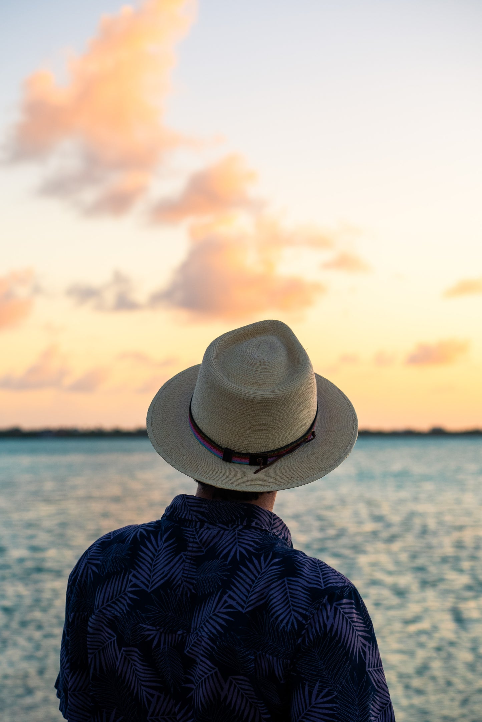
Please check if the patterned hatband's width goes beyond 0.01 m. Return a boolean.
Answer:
True
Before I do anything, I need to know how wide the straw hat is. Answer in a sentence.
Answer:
The straw hat is approximately 0.30 m in width.
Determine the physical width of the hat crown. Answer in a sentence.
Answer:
Edge to edge, the hat crown spans 0.18 m.
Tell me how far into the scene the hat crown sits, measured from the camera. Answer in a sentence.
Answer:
Seen from the camera, the hat crown lies at a depth of 1.48 m.
